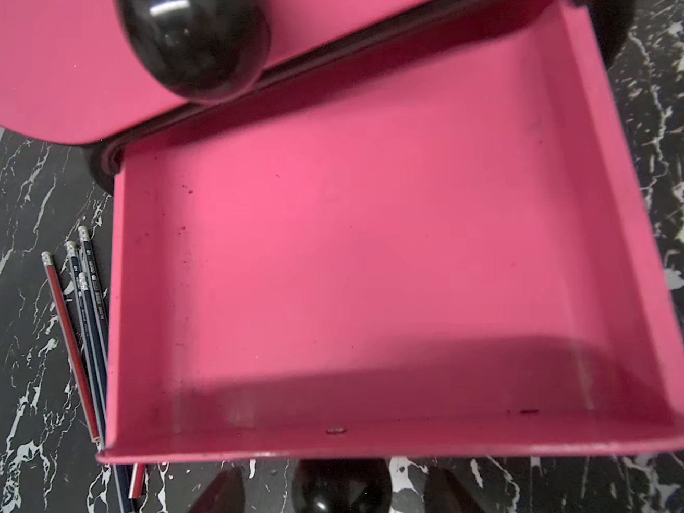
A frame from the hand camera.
In order to align with the red pencil at x=45, y=256, should the arm translate left or right?
=> That's left.
